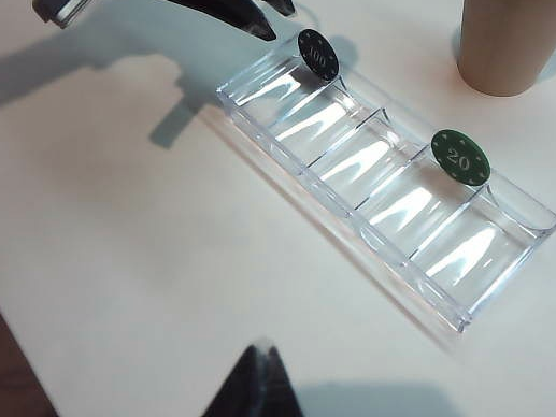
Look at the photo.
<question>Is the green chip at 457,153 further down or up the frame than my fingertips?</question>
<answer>Up</answer>
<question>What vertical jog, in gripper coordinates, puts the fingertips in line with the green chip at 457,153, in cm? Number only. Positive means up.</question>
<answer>-6.2</answer>
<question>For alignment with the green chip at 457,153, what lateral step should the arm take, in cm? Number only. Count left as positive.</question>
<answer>-9.1</answer>
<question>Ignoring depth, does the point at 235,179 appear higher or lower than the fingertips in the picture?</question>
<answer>Higher</answer>
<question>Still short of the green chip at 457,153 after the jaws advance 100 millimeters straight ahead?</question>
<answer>Yes</answer>
